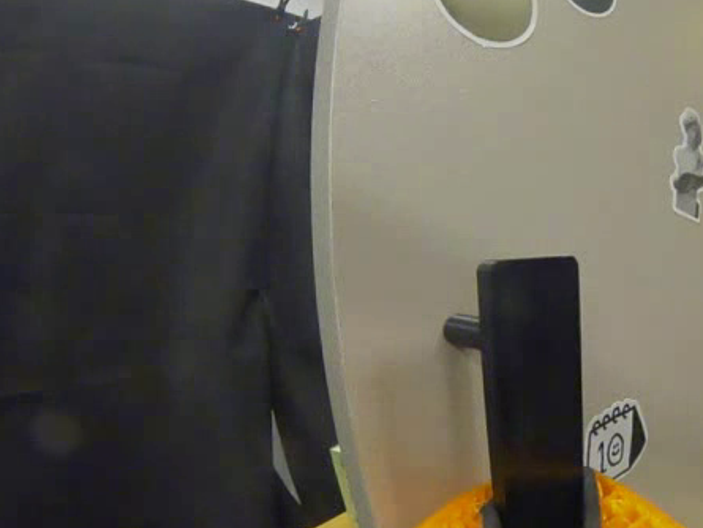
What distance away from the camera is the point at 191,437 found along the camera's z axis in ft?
3.12

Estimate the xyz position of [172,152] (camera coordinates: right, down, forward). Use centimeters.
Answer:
(-37.3, -24.0, 97.5)

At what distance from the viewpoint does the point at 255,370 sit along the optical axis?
1.07 metres

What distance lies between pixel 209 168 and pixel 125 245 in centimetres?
24.9

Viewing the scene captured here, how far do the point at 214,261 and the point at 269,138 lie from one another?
0.33 meters

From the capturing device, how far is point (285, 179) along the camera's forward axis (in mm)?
1093

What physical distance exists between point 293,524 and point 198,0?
1.31 meters

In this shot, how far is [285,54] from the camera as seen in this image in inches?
45.35

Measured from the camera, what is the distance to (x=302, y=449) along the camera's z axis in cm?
106.8

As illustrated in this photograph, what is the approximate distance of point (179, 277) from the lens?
0.98 metres

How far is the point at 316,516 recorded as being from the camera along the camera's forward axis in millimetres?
1072

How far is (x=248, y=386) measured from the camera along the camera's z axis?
1051 millimetres

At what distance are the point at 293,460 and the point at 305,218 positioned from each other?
0.60m

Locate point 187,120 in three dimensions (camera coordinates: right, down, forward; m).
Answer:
(-0.359, -0.317, 0.993)

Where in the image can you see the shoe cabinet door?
(548, 188)
